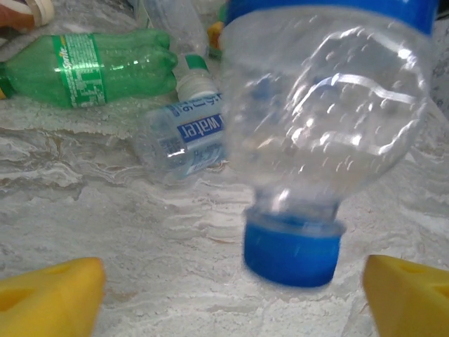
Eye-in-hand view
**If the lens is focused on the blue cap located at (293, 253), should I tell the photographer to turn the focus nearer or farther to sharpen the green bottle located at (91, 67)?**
farther

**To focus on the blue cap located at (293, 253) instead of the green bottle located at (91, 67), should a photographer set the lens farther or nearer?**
nearer

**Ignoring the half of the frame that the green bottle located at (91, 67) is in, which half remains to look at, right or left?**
right

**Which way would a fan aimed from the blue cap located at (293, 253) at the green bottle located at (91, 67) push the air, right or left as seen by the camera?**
left

